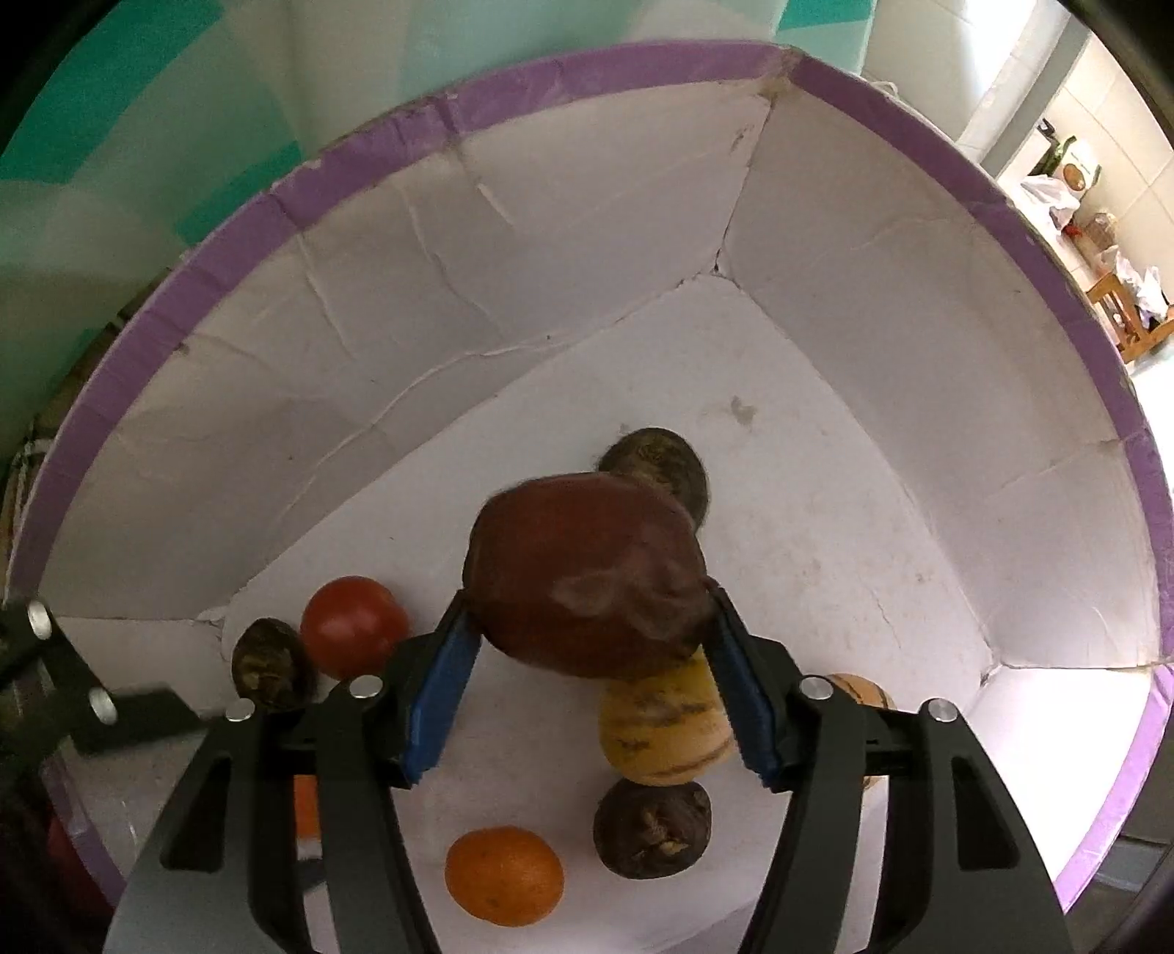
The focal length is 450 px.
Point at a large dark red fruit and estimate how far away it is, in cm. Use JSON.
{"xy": [585, 571], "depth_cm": 9.7}
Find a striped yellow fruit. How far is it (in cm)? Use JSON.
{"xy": [662, 726], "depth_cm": 11.5}
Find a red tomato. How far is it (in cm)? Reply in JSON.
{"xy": [352, 624], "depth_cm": 12.8}
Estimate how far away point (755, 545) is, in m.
0.162
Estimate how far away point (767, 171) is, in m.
0.124
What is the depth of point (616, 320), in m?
0.182
